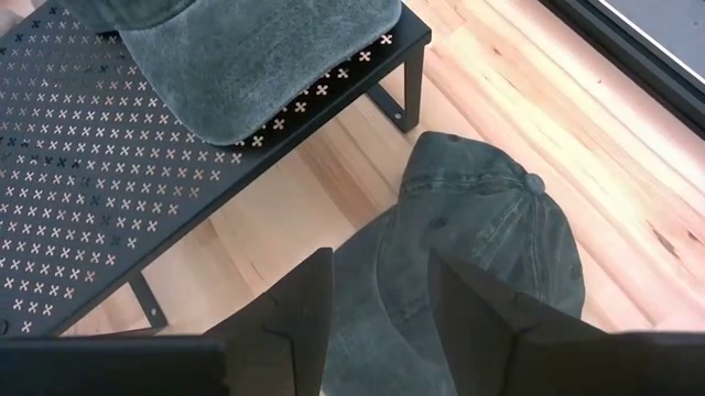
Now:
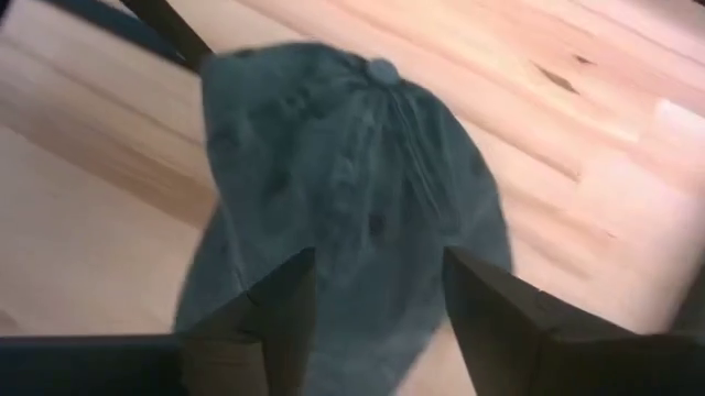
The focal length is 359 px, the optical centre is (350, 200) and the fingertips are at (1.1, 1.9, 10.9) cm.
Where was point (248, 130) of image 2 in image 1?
[440, 182]
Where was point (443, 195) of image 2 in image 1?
[545, 279]
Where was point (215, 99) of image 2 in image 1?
[426, 156]
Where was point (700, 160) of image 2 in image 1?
out of view
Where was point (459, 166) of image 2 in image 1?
[563, 267]
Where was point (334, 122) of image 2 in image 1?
[491, 201]
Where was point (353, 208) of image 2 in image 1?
[483, 256]
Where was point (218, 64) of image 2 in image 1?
[436, 137]
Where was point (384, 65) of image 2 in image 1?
[538, 181]
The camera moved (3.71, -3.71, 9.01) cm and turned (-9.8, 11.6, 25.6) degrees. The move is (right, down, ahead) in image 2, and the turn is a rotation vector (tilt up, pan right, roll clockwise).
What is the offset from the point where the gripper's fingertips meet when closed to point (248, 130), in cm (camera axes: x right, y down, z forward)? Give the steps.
Match in image 1: (440, 182)
Lens distortion: small
With the camera's turn undone = (440, 182) rotated by (9.8, -11.6, -25.6) degrees = (339, 101)
Parallax in x = 339 - 248 = 91 px
Pixels from centre = 339 - 350 = -11 px
Depth = (focal length · move right - pixels from centre · move ahead) / parallax = (359 · 3.71 - (-11) · 9.01) / 91 = (1331.89 - (-99.11)) / 91 = 1431 / 91 = 15.7 cm
Right of the camera = (x - centre x) · depth / focal length = (248 - 350) · 15.7 / 359 = -4.5 cm
Down from the camera = (y - centre y) · depth / focal length = (130 - 200) · 15.7 / 359 = -3.1 cm
Offset = (right, down, depth) - fingertips = (-4.5, -3.1, 15.7) - (1.1, 1.9, 10.9) = (-5.6, -5.0, 4.8) cm
Between the fingers? no
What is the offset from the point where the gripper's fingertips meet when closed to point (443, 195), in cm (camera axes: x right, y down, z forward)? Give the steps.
Match in image 1: (545, 279)
Lens distortion: small
With the camera's turn undone = (545, 279) rotated by (9.8, -11.6, -25.6) degrees = (461, 146)
Parallax in y = 146 - 195 = -49 px
Pixels from centre = 146 - 200 = -54 px
Depth = (focal length · move down - pixels from centre · move ahead) / parallax = (359 · (-3.71) - (-54) · 9.01) / (-49) = (-1331.89 - (-486.54)) / (-49) = -845.35 / (-49) = 17.3 cm
Right of the camera = (x - centre x) · depth / focal length = (443 - 350) · 17.3 / 359 = 4.5 cm
Down from the camera = (y - centre y) · depth / focal length = (195 - 200) · 17.3 / 359 = -0.2 cm
Offset = (right, down, depth) - fingertips = (4.5, -0.2, 17.3) - (1.1, 1.9, 10.9) = (3.4, -2.1, 6.4) cm
Between the fingers? no
